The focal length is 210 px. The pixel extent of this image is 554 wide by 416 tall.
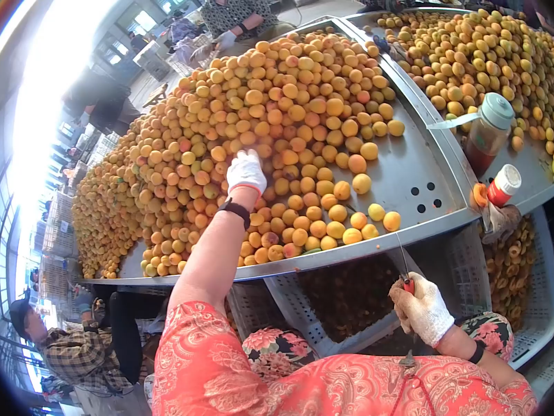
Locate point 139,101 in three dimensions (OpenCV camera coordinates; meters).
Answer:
(-2.928, -2.214, 3.376)

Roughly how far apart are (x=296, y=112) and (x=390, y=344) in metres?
0.813

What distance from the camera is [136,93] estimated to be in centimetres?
377.4

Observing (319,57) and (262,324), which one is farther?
(262,324)

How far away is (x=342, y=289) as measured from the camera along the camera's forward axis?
0.654m

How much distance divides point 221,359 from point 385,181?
1.453 ft

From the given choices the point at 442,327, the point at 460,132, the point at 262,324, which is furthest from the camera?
the point at 262,324

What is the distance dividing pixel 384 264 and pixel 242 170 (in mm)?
537

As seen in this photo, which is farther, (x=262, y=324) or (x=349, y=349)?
(x=262, y=324)

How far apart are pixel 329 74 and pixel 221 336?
594 millimetres

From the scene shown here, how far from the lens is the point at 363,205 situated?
0.432 meters

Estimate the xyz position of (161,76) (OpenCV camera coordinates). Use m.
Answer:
(-2.487, -2.760, 3.377)

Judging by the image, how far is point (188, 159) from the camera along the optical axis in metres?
0.545

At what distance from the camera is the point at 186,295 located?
231 mm

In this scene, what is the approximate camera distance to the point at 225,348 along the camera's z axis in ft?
0.580

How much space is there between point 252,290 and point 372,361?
0.595 m

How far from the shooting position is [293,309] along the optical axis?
0.572 metres

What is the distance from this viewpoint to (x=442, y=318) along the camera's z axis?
197 millimetres

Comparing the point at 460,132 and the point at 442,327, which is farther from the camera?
the point at 460,132

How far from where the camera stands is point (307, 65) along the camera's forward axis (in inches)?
17.69

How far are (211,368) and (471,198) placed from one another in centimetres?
45.8

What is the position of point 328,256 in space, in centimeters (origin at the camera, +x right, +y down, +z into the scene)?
(9.0, 8.7, 36.0)

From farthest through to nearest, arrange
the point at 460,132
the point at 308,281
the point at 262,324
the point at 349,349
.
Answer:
1. the point at 308,281
2. the point at 262,324
3. the point at 349,349
4. the point at 460,132
